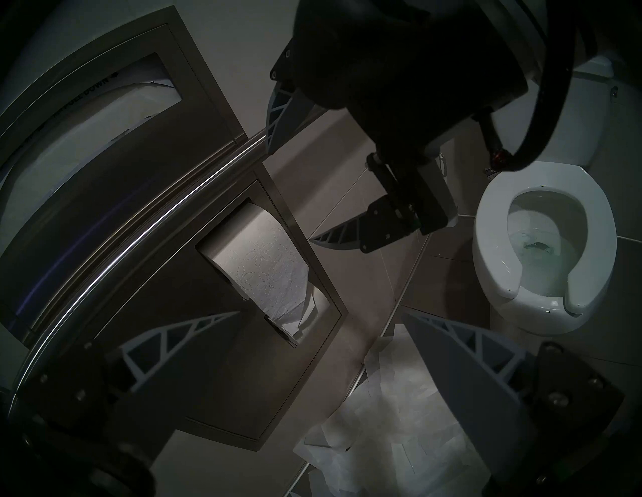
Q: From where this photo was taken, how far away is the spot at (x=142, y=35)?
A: 236 mm
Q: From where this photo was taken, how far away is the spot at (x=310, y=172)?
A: 528 mm
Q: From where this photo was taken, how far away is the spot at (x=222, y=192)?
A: 319 mm
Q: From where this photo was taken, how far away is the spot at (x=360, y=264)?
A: 762 mm
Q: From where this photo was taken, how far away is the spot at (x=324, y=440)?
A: 709 mm
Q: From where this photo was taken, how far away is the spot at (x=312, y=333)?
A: 621 mm
